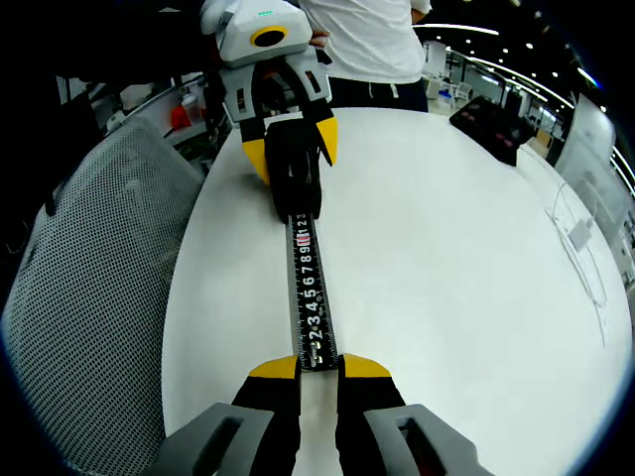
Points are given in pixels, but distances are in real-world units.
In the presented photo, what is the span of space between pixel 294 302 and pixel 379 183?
0.517 ft

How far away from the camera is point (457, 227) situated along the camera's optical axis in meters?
0.177

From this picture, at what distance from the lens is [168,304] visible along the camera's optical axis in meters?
0.150

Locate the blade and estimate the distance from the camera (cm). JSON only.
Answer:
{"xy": [310, 298], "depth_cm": 14.3}

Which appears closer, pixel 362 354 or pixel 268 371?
pixel 268 371

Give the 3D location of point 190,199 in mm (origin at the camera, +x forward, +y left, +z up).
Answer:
(263, 192, 78)

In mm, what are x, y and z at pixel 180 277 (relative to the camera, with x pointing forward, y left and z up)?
(165, 130, -23)

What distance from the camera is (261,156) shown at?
7.29 inches

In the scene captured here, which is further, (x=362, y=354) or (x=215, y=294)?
(x=215, y=294)

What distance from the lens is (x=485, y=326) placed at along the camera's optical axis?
120 millimetres

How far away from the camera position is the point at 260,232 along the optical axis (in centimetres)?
18.8

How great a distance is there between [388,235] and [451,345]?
4.17 inches

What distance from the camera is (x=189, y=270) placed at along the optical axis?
0.169 metres

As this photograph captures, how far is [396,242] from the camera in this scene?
6.76 inches

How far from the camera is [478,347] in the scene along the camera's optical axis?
0.368ft

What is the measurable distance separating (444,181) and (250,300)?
251 millimetres

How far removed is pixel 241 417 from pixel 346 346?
0.091 m

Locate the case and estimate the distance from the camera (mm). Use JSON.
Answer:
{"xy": [295, 169], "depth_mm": 177}

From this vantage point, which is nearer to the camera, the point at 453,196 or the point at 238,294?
the point at 238,294
